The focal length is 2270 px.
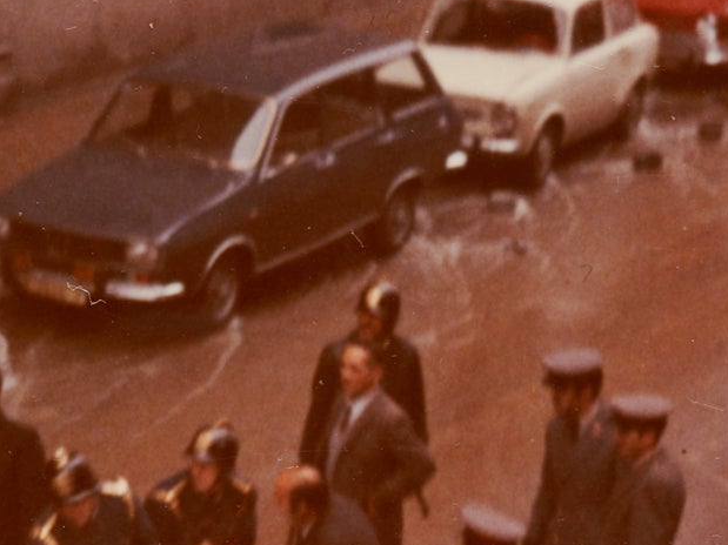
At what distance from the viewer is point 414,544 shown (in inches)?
476

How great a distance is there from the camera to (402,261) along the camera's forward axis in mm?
17034

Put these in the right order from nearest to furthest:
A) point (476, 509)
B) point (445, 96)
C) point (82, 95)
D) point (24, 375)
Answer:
point (476, 509) < point (24, 375) < point (445, 96) < point (82, 95)

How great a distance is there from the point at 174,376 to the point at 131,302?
44.0 inches

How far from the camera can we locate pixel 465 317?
52.0 ft

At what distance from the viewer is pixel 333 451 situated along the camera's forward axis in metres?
9.88

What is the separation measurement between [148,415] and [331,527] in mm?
5265

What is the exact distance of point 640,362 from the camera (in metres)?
15.0

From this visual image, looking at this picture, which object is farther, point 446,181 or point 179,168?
point 446,181

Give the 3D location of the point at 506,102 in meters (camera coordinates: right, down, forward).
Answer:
(1.14, -1.37, 18.43)

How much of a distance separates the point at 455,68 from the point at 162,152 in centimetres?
416

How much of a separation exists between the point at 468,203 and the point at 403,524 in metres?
7.02

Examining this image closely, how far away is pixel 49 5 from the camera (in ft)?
67.2

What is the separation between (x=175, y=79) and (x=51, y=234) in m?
1.82

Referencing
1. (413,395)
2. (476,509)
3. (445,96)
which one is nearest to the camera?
(476,509)

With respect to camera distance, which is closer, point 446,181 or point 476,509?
point 476,509

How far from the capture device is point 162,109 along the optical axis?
625 inches

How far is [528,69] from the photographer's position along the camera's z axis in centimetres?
1900

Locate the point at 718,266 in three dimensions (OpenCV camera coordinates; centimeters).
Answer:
(267, -5, 1730)

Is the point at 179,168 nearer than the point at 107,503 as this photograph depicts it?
No

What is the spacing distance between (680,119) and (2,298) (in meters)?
8.43

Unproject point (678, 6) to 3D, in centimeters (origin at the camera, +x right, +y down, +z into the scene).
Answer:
(303, -257, 2222)

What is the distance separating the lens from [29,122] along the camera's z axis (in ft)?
65.6
